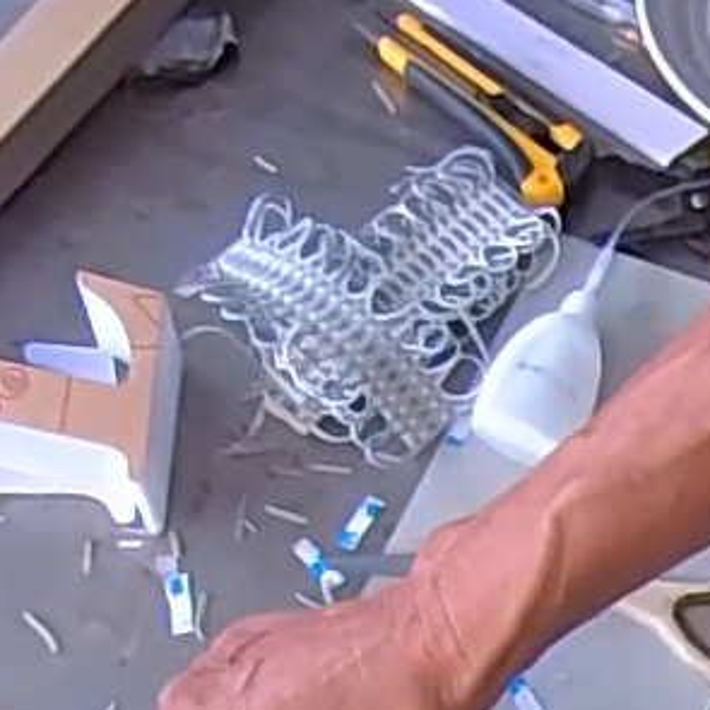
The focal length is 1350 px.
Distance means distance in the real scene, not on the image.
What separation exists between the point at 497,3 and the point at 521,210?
5.71 inches

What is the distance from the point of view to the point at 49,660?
51.6cm

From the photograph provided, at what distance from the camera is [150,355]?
0.543 m

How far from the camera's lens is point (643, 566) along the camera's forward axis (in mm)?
386

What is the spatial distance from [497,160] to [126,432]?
21.8cm

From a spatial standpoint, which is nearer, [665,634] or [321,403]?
[665,634]

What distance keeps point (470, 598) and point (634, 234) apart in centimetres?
27.3

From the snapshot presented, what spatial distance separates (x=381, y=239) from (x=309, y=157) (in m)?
0.085

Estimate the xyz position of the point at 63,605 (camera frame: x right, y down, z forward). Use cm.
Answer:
(-11.3, 9.7, 53.0)

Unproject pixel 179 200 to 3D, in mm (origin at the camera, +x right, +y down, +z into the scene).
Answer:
(-80, -70, 637)

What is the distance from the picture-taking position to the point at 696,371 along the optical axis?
376 mm

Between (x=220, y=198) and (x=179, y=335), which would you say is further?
(x=220, y=198)

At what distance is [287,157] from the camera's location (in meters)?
0.662

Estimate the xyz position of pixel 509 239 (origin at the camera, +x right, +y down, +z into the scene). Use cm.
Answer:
(6.8, -5.1, 60.1)

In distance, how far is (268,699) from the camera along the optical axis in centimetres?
39.2

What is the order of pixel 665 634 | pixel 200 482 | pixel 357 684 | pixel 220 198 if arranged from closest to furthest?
pixel 357 684, pixel 665 634, pixel 200 482, pixel 220 198

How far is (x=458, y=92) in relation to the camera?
657 millimetres

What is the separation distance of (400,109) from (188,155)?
0.105 metres

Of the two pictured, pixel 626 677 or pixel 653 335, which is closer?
pixel 626 677

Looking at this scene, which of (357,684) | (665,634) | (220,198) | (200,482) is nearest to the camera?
(357,684)

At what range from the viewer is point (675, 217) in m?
0.617

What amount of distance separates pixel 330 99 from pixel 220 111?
0.054m

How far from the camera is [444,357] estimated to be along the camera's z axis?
55.8cm
